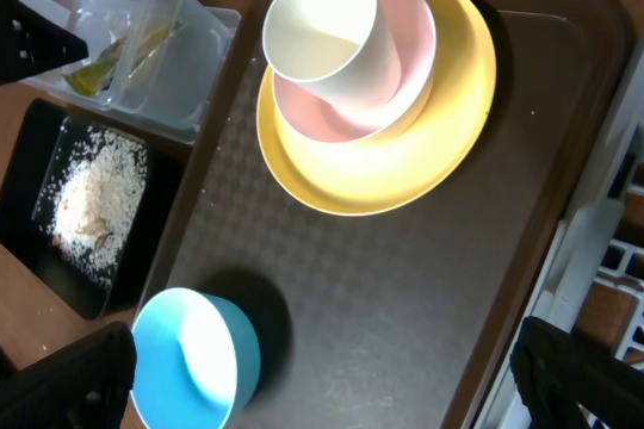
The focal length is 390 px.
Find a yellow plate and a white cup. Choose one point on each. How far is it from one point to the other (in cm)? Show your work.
Yellow plate: at (353, 179), depth: about 29.7 cm
White cup: at (327, 36), depth: about 25.4 cm
Difference in the image plane: about 9.3 cm
Depth difference = 29.7 - 25.4 = 4.3 cm
Distance = sqrt(difference in the image plane^2 + depth difference^2) = sqrt(9.3^2 + 4.3^2) = 10.2 cm
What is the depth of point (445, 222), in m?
0.263
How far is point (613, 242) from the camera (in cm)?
20.5
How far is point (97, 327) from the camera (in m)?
0.430
